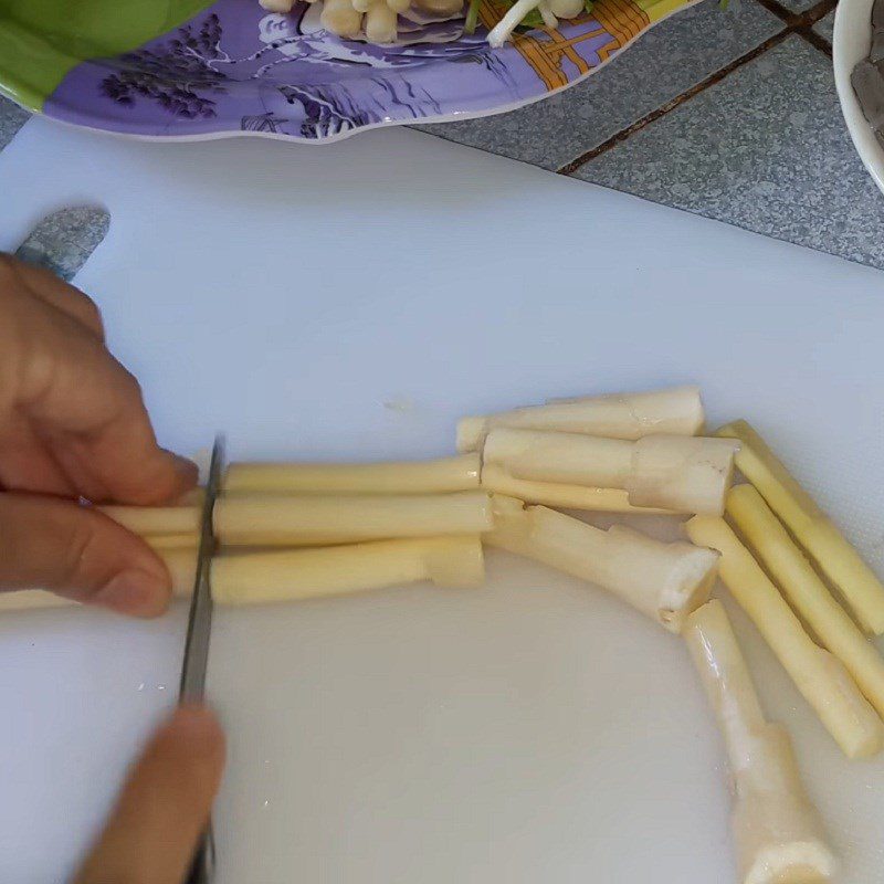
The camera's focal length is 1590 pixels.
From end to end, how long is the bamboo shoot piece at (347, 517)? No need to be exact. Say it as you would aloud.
five centimetres
